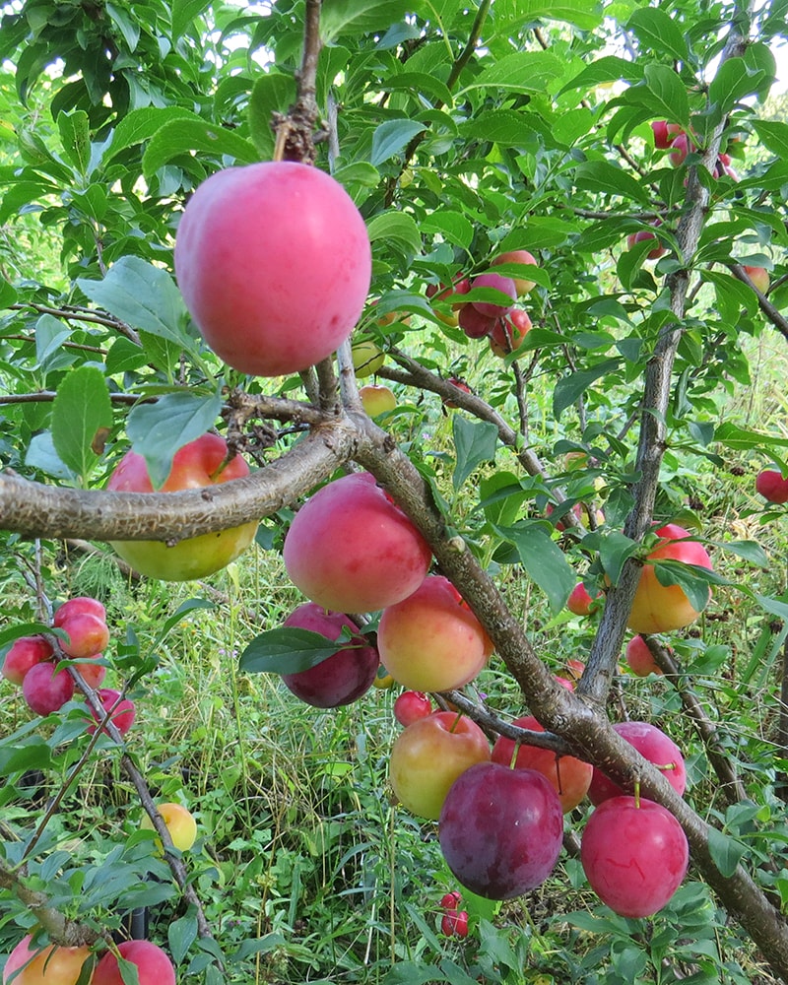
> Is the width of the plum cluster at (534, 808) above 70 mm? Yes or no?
Yes.
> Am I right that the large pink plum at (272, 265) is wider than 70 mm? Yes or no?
No.
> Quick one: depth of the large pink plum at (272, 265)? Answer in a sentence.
The distance between the lens and the large pink plum at (272, 265) is 203 mm.
